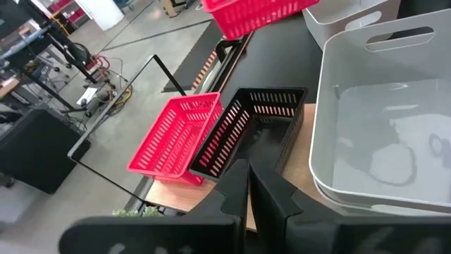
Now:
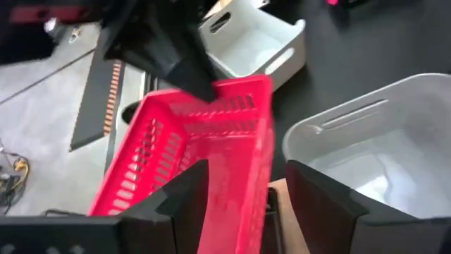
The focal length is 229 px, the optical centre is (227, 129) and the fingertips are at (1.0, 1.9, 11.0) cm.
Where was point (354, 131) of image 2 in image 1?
[396, 60]
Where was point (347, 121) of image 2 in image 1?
[392, 46]
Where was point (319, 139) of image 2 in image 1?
[359, 58]
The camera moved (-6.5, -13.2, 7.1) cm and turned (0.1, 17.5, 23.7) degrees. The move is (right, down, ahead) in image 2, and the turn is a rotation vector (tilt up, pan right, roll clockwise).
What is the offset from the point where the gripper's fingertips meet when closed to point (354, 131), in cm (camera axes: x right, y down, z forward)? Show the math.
Match in image 1: (396, 60)
Lens distortion: small
Corrected for the turn = (396, 60) rotated by (-0.1, -17.5, -23.7) degrees = (273, 29)
Parallax in y = 29 − 131 = -102 px
Pixels from centre = 29 − 129 = -100 px
Depth = (focal length × move down − pixels from centre × move ahead) ÷ parallax = (229 × (-13.2) − (-100) × 7.1) ÷ (-102) = (-3022.8 − (-710)) ÷ (-102) = -2312.8 ÷ (-102) = 22.7 cm
Right of the camera = (x − centre x) × depth ÷ focal length = (354 − 227) × 22.7 ÷ 229 = 12.6 cm
Down from the camera = (y − centre y) × depth ÷ focal length = (131 − 129) × 22.7 ÷ 229 = 0.2 cm
Offset = (right, down, depth) − fingertips = (12.6, 0.2, 22.7) − (1.0, 1.9, 11.0) = (11.6, -1.7, 11.7) cm
Between the fingers? no
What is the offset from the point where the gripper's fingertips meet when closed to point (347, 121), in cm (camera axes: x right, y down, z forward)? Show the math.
Match in image 1: (392, 46)
Lens distortion: small
Corrected for the turn = (392, 46) rotated by (-0.1, -17.5, -23.7) degrees = (265, 18)
Parallax in y = 18 − 121 = -103 px
Pixels from centre = 18 − 129 = -111 px
Depth = (focal length × move down − pixels from centre × move ahead) ÷ parallax = (229 × (-13.2) − (-111) × 7.1) ÷ (-103) = (-3022.8 − (-788.1)) ÷ (-103) = -2234.7 ÷ (-103) = 21.7 cm
Right of the camera = (x − centre x) × depth ÷ focal length = (347 − 227) × 21.7 ÷ 229 = 11.4 cm
Down from the camera = (y − centre y) × depth ÷ focal length = (121 − 129) × 21.7 ÷ 229 = -0.8 cm
Offset = (right, down, depth) − fingertips = (11.4, -0.8, 21.7) − (1.0, 1.9, 11.0) = (10.4, -2.7, 10.7) cm
Between the fingers? no
